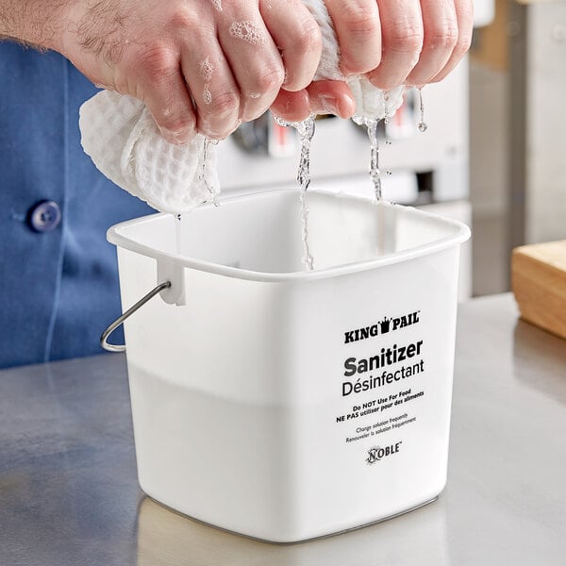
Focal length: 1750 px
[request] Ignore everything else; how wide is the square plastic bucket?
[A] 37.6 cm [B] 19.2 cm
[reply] [B] 19.2 cm
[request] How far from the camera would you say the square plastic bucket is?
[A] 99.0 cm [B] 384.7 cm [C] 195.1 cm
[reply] [A] 99.0 cm
